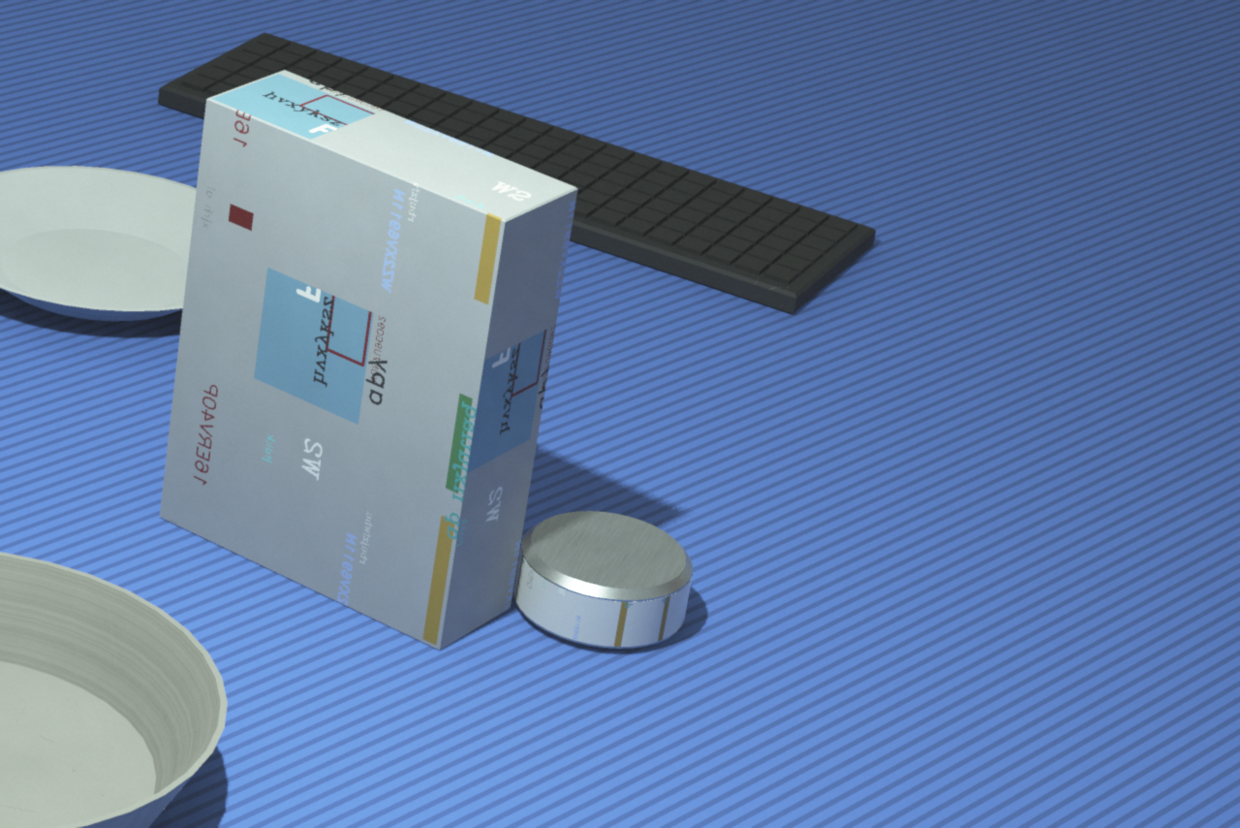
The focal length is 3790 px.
nearer the camera, the plate seen at x=95, y=241 or the can seen at x=603, y=581 = The can.
excess range of the keyboard seen at x=607, y=177 relative to the box seen at x=363, y=354 = 0.54 m.
the surface at x=391, y=104 camera range = 2.37 m.
3D distance between the surface at x=378, y=571 and the plate seen at x=95, y=241 = 0.42 m.
depth of the surface at x=1078, y=632 = 1.93 m.
